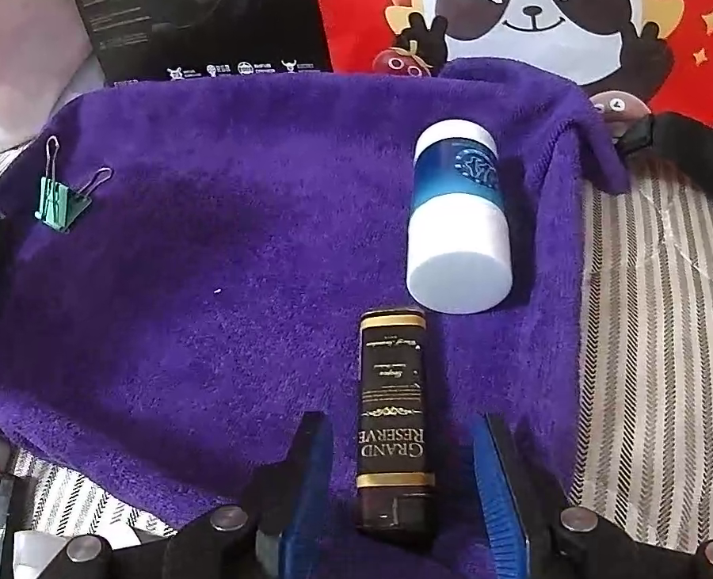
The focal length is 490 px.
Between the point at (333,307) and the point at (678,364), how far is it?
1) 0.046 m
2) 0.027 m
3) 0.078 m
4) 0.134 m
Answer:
4
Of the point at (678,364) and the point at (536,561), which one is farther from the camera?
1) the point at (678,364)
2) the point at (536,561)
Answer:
1
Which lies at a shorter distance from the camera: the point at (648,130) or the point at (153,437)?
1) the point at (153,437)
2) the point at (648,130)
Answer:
1
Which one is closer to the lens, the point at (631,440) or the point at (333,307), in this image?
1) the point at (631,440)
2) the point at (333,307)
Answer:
1
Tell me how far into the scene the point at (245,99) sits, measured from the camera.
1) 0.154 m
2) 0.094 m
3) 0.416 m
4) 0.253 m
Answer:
4
